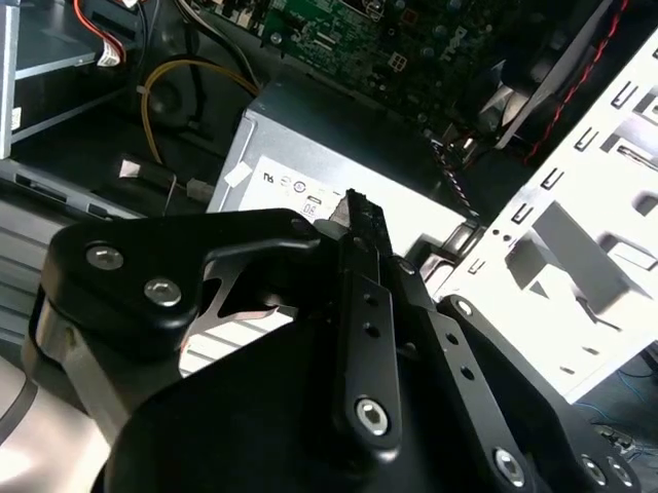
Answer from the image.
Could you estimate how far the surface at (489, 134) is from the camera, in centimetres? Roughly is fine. The surface at (489, 134) sits about 24cm away.
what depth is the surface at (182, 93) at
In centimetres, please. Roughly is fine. Roughly 34cm.
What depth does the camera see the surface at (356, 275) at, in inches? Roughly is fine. 4in or so.
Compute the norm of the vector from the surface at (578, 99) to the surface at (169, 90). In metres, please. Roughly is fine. Approximately 0.30m.
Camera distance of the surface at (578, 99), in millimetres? 182mm, roughly.
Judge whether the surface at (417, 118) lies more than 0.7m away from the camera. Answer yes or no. No.
